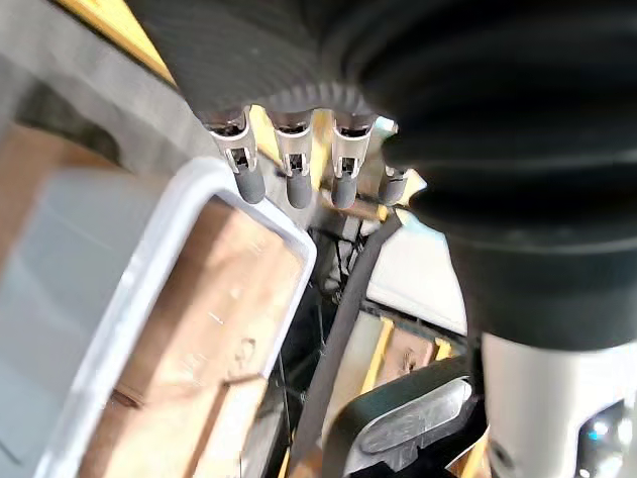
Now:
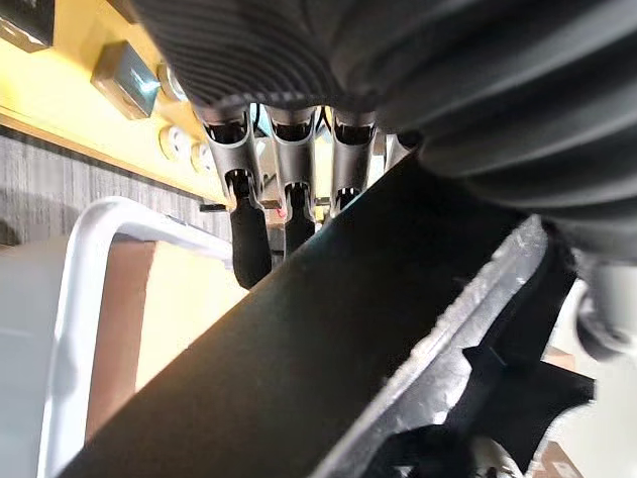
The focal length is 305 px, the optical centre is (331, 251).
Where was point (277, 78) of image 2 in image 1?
on the gripper
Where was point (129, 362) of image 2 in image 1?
[189, 308]
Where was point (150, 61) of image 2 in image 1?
hidden
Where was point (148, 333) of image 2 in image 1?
[210, 289]
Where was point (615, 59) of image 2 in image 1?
on the gripper
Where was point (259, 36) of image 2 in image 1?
on the gripper
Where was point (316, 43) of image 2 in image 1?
on the gripper
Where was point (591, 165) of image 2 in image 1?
on the gripper
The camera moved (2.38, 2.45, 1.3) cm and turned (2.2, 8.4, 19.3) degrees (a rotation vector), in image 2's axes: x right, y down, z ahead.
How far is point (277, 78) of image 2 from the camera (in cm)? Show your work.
In image 1: it moves with the camera, so can't triangulate
Estimated depth ≈ 7.1 cm
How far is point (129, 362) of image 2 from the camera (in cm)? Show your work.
In image 1: (189, 308)
Lens distortion: small
With the camera's turn undone = (189, 308) rotated by (-2.2, -8.4, -19.3) degrees = (161, 381)
Disparity in x = 161 - 129 = 32 px
Pixels from centre = 161 - 331 = -170 px
Depth = (focal length * move right - pixels from centre * move ahead) / disparity = (305 * 2.38 - (-170) * 1.3) / 32 = (725.9 - (-221)) / 32 = 946.9 / 32 = 29.6 cm
